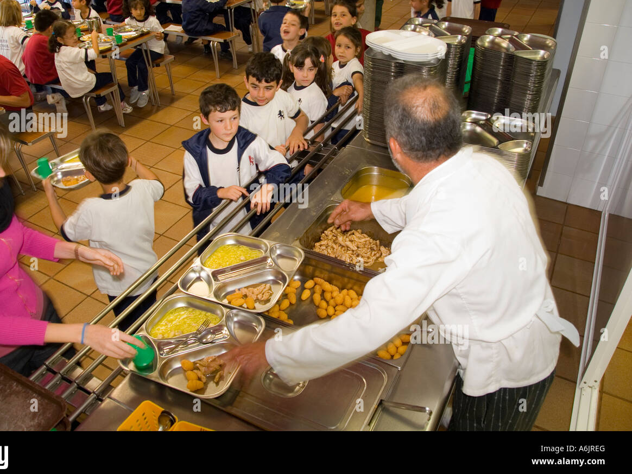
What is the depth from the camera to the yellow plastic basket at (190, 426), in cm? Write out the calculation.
Edges: (169, 429), (213, 429)
Real size across the line of sight ≈ 13.8 cm
Size in the image = 213 - 169 = 44 px
Focal length ≈ 470 px
Depth = focal length × real size / size in the image = 470 × 13.8 / 44 = 147.4 cm
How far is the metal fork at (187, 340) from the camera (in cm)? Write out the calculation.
Edges: (164, 356), (210, 323)
Real size across the line of sight ≈ 21.9 cm
Size in the image = √((210 - 164)² + (356 - 323)²) = 57 px
Depth = focal length × real size / size in the image = 470 × 21.9 / 57 = 180.6 cm
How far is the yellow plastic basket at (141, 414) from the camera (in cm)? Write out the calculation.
Edges: (116, 430), (159, 430)
Real size across the line of sight ≈ 13.7 cm
Size in the image = 159 - 116 = 43 px
Depth = focal length × real size / size in the image = 470 × 13.7 / 43 = 149.7 cm
